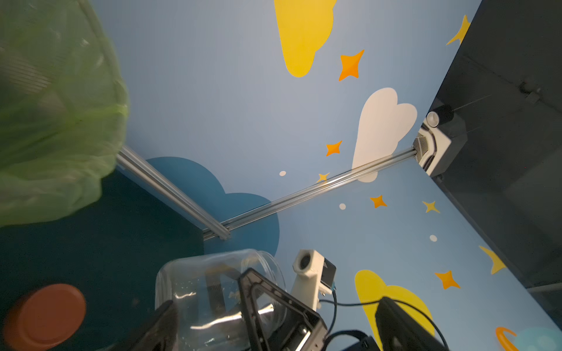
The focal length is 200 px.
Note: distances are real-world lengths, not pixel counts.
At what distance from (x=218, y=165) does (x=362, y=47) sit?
0.457 meters

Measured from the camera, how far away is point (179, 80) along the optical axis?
38.9cm

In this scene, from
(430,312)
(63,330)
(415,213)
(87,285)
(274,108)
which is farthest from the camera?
(415,213)

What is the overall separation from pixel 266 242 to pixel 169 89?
555mm

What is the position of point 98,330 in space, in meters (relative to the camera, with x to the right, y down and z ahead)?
(-0.314, 0.233, 0.342)

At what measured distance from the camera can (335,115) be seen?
558mm

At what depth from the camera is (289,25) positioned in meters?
0.366

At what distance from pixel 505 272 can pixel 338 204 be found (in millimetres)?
504

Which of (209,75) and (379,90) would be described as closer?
(209,75)

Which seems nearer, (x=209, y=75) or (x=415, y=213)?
(x=209, y=75)

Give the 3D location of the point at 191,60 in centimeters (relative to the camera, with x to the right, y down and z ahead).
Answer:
(-16.0, -22.4, 36.8)

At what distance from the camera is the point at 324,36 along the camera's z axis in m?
0.395

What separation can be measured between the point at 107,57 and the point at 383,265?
0.773 m

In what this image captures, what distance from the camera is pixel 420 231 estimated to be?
67.0 cm

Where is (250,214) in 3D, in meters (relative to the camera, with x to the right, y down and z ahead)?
(-0.113, 0.104, 0.817)

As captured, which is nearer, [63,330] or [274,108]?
[63,330]

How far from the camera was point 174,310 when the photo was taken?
0.282 feet

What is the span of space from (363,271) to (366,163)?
38.2cm

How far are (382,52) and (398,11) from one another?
0.226ft

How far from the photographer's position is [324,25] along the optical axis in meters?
0.381

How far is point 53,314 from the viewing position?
0.290 meters

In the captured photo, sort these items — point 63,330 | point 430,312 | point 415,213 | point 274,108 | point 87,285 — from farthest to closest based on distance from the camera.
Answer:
point 415,213, point 430,312, point 274,108, point 87,285, point 63,330

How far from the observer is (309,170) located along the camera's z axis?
2.378 feet
